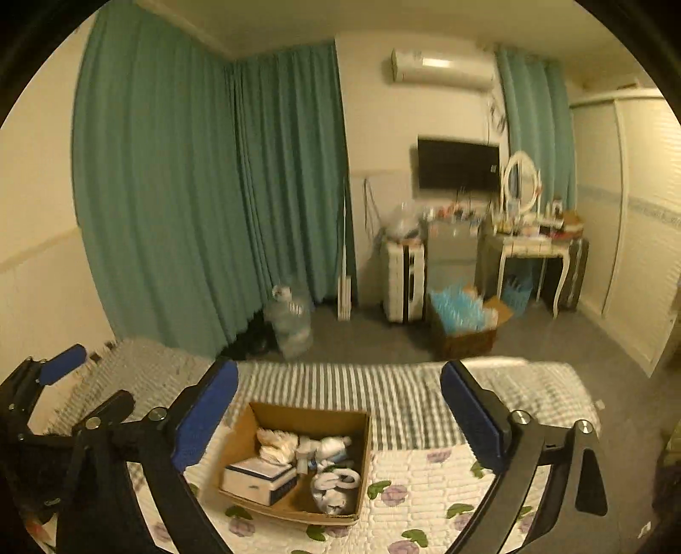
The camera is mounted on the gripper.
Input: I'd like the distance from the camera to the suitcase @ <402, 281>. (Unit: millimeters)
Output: 1793 millimeters, roughly.
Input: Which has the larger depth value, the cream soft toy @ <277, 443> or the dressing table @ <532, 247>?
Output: I think the dressing table.
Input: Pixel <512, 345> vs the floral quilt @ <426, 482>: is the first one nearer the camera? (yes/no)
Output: no
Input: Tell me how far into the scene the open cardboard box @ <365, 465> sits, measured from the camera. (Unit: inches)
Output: It's 12.2 inches away.
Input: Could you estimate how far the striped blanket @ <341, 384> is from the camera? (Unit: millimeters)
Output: Around 573 millimeters.
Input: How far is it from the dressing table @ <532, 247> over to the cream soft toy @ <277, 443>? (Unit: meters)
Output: They're about 2.032 meters apart.
